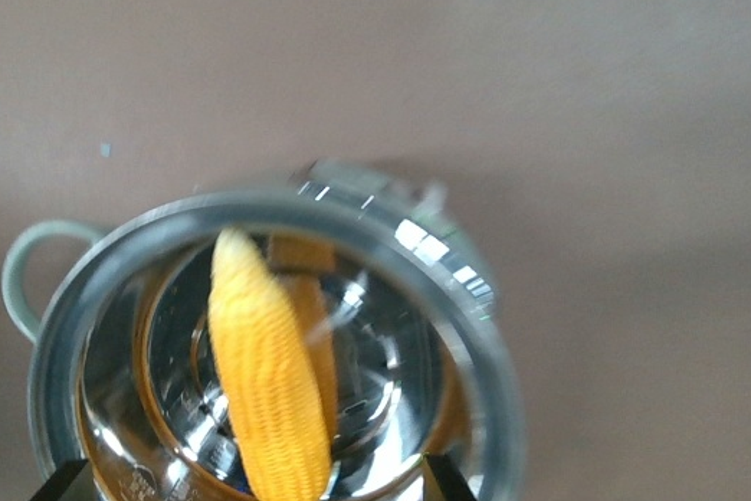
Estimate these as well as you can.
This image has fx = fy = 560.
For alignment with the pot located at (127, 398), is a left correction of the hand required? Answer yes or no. yes
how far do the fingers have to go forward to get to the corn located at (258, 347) 10.5 cm
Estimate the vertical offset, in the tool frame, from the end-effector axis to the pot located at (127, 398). 3.6 cm down
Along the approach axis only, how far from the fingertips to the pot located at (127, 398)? 15.4 cm
